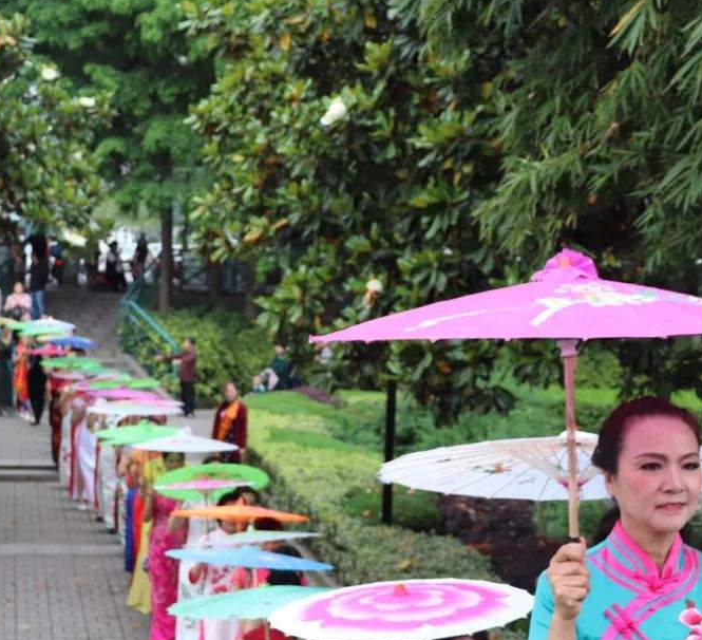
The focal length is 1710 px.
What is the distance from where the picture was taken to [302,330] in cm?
1538

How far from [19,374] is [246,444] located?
44.7ft

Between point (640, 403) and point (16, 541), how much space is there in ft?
59.2

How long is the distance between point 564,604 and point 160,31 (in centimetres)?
3489

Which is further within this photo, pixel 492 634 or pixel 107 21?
pixel 107 21

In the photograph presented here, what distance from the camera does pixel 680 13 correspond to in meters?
9.04

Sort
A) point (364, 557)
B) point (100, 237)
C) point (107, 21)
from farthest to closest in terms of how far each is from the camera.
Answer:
1. point (107, 21)
2. point (100, 237)
3. point (364, 557)

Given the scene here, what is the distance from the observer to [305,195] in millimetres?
15032

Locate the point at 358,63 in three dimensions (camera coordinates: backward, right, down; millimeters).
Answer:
(-15155, 65, -2264)

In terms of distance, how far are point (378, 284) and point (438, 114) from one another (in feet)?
5.63

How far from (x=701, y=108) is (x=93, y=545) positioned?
14.0 m

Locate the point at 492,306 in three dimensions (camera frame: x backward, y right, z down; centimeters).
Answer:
(-470, 39, -4)

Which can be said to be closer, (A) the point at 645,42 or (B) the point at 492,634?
(A) the point at 645,42

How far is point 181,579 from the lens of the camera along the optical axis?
13856 millimetres

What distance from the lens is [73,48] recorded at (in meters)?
39.1

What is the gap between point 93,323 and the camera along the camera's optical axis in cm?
4458

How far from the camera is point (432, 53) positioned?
40.8 feet

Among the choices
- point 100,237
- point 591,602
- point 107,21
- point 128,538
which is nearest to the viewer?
point 591,602

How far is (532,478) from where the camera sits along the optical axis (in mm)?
6444

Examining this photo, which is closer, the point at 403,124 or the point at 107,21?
the point at 403,124

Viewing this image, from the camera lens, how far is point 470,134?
13.4 metres

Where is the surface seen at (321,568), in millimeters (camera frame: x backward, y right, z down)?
(-11079, -191, 1607)

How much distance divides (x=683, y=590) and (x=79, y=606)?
13.9m
